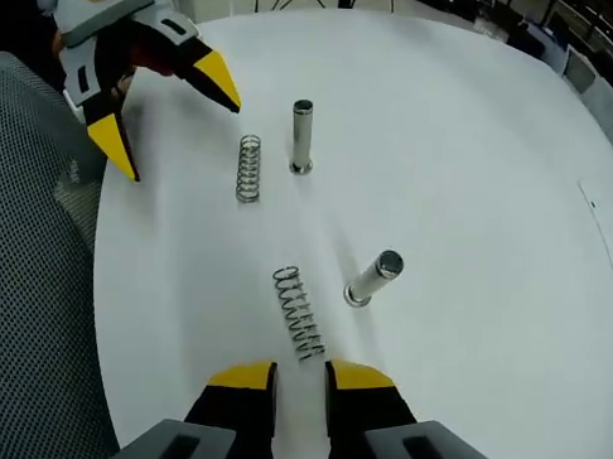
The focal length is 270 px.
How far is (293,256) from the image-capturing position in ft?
0.530

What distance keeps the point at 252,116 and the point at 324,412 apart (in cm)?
22.9

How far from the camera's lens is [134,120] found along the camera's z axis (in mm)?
221

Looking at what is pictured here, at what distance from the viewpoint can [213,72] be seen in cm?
14.8

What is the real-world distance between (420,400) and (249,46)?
16.01 inches

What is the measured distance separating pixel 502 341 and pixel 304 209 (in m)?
0.171

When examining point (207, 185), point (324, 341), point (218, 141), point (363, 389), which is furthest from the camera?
point (218, 141)

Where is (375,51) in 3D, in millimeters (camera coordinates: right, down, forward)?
(96, -243, 296)

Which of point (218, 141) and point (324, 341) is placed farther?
point (218, 141)

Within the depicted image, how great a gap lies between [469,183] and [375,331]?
0.501 feet

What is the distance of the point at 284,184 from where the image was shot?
0.185 m

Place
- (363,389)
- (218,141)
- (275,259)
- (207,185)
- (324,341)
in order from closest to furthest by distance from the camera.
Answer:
(363,389) < (324,341) < (275,259) < (207,185) < (218,141)

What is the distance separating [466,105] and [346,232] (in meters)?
0.245

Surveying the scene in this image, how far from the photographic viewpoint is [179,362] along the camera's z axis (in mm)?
128

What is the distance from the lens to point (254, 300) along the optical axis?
0.148 m

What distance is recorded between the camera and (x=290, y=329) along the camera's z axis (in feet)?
0.465

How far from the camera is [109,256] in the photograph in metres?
0.156

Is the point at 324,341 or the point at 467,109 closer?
the point at 324,341

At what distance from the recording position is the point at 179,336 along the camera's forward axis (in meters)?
0.136

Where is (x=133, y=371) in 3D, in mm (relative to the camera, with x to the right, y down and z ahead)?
(-107, 86, 122)

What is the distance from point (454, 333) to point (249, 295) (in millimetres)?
132

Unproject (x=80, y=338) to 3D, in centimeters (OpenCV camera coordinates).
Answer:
(-17.2, 8.0, 13.6)
